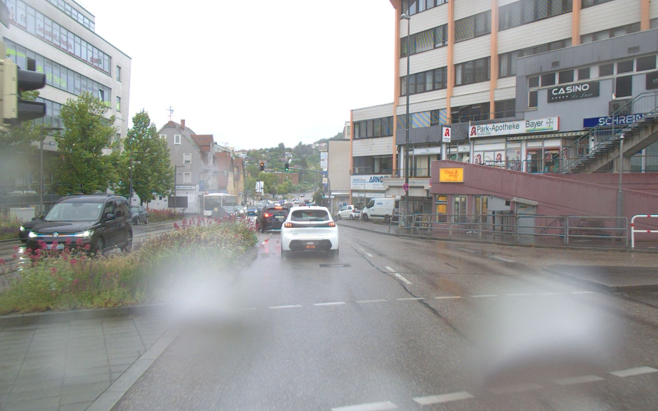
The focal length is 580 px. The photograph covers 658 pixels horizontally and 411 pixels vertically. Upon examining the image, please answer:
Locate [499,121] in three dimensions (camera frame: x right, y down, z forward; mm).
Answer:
(11858, -5617, 39947)

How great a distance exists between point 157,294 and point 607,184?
22.8 metres

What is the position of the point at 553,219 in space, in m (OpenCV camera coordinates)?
(9.69, 0.57, 24.75)

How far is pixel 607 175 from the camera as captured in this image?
25.5 meters

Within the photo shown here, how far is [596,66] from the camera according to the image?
3422 cm

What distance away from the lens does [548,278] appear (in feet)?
41.9

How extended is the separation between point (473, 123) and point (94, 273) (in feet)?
122

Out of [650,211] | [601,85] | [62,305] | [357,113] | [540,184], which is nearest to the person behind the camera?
[62,305]

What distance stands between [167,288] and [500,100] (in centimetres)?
4281

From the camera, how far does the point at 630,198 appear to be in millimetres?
21921

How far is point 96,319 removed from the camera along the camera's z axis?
7.63m

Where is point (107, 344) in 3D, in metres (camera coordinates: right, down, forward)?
(-3.03, 1.81, 7.94)

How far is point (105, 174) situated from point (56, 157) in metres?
9.33

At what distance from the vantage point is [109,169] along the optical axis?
5120 cm

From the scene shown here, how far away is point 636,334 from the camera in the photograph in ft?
23.1

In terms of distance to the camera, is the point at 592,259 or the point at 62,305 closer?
the point at 62,305

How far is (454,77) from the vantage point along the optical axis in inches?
2036

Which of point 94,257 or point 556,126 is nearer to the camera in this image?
point 94,257

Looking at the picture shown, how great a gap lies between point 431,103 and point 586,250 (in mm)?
36079

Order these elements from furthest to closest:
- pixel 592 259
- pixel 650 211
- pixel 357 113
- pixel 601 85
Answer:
pixel 357 113 > pixel 601 85 > pixel 650 211 > pixel 592 259

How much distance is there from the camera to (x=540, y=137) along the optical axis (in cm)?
3719

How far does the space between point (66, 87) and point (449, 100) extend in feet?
119

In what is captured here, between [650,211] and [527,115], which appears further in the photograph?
[527,115]
